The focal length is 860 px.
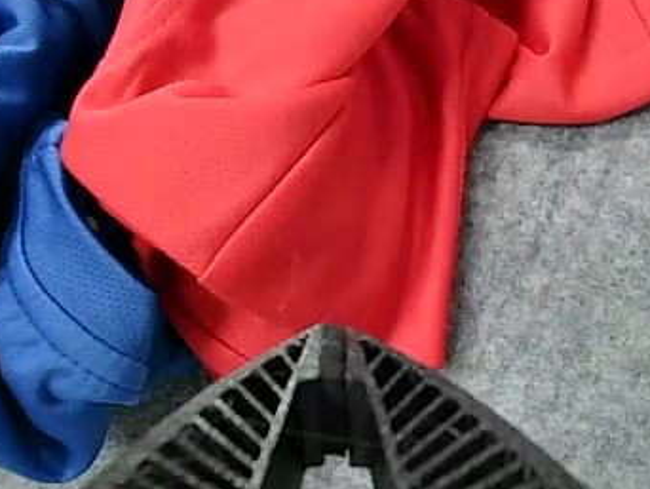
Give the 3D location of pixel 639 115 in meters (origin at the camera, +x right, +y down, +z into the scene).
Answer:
(0.095, -0.039, 0.255)

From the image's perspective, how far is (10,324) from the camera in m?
0.214

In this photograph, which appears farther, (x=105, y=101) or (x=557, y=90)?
(x=557, y=90)

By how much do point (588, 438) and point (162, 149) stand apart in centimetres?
13.4

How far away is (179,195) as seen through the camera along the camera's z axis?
0.645ft

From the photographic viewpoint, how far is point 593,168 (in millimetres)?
254

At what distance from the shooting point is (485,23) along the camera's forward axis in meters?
0.260

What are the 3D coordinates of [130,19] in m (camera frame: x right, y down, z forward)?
(-0.047, -0.055, 0.212)

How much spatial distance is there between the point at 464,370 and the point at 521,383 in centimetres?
1.6

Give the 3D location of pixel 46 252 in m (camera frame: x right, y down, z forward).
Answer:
(-0.066, 0.002, 0.210)

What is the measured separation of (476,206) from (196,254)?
3.91 inches

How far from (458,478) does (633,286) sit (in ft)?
0.524

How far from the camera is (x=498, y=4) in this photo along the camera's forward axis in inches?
10.70

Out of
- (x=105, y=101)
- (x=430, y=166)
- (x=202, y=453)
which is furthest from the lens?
(x=430, y=166)

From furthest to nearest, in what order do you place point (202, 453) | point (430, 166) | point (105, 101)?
1. point (430, 166)
2. point (105, 101)
3. point (202, 453)

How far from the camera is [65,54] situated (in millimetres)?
231

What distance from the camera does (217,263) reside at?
198mm

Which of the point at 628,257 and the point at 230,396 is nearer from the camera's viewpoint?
the point at 230,396

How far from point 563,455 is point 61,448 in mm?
132

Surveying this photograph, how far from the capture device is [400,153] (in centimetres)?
24.0

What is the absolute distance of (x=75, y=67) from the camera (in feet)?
0.769

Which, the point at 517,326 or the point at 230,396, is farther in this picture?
the point at 517,326

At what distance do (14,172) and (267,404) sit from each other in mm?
132
